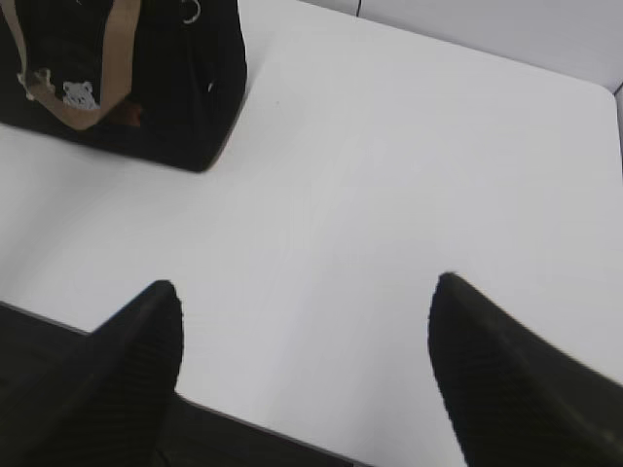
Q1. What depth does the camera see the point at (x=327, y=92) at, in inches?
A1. 23.9 in

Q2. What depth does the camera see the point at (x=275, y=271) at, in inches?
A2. 18.0 in

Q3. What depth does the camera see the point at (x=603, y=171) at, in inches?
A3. 22.2 in

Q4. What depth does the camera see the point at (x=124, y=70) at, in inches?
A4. 17.0 in

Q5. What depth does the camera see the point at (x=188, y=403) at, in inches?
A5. 15.2 in

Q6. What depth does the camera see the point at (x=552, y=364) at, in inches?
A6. 3.1 in

